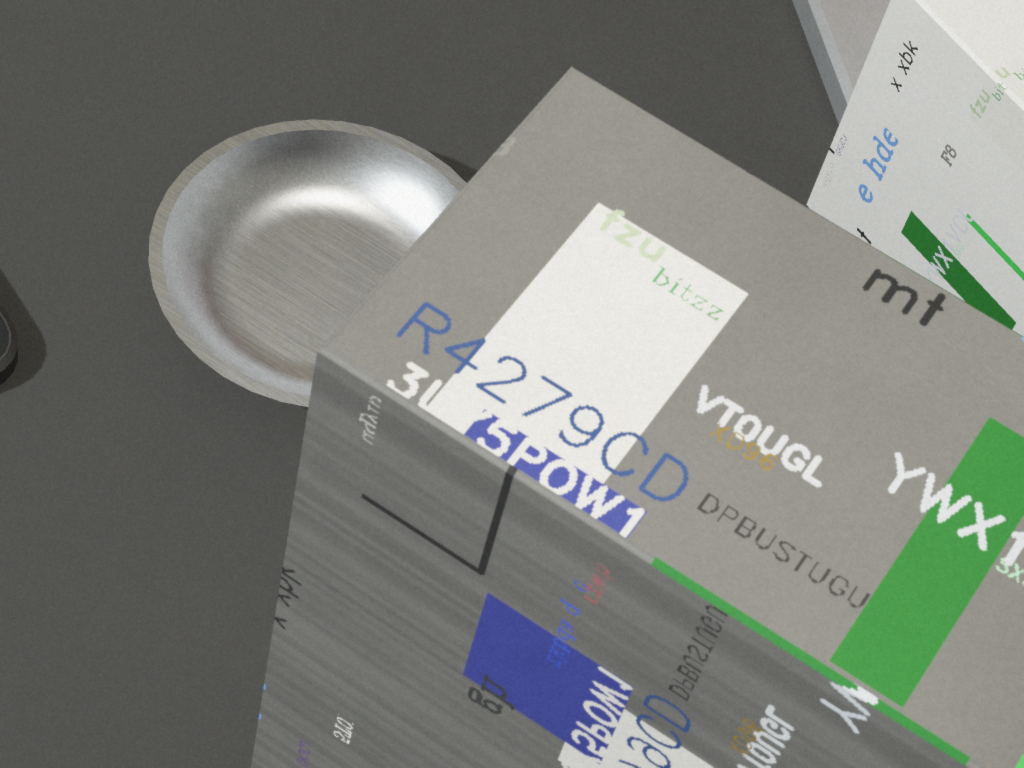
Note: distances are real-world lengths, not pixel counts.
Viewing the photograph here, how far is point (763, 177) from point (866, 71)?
2.44 inches

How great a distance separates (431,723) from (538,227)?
79mm

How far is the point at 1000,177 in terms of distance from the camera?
1.764 ft

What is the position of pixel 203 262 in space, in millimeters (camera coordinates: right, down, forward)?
(-70, -27, 569)

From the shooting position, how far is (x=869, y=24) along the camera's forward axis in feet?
2.077

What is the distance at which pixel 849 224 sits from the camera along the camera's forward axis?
23.25 inches

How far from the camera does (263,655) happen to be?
1.719ft

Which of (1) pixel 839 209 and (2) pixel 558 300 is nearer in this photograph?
(2) pixel 558 300

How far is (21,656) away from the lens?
51.5 centimetres

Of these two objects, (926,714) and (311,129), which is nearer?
(926,714)

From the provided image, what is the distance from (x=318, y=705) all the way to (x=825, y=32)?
309 mm

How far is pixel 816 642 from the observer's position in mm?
293

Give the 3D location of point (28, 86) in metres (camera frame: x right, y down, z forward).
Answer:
(-0.115, -0.071, 0.596)

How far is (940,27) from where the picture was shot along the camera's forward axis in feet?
1.745

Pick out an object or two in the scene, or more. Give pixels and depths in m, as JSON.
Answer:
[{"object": "bowl", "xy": [287, 242], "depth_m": 0.578}]

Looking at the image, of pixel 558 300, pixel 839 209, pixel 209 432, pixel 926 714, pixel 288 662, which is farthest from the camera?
pixel 839 209

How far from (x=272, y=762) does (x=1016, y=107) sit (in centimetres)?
22.3

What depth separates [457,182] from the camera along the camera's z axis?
58.0 centimetres
